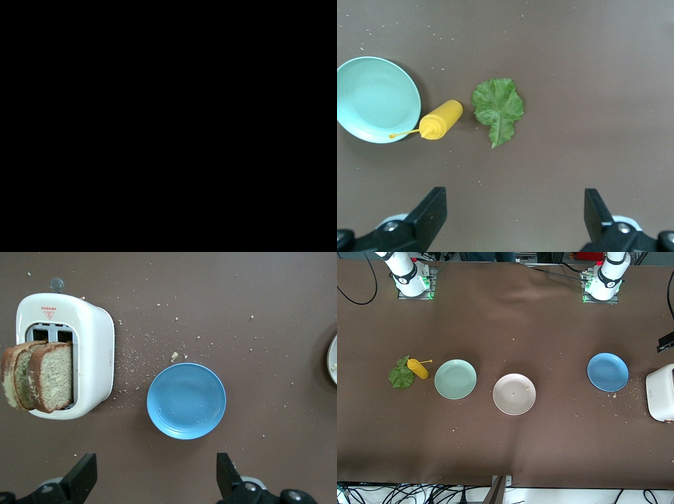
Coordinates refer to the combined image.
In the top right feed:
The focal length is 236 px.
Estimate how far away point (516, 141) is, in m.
0.584
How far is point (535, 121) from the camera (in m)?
0.573
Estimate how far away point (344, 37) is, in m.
0.510
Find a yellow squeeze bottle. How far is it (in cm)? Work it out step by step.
Location: (441, 118)
Edge pixels: (432, 111), (449, 128)
Apparent size = √((449 − 432)² + (128 − 111)²) = 24 px
True size ≈ 4.4 cm
Distance = focal length × true size / apparent size = 236 × 4.4 / 24 = 43.3 cm
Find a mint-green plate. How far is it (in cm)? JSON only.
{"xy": [374, 98], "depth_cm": 53.9}
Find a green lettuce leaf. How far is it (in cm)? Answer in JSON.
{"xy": [497, 107], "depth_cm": 55.0}
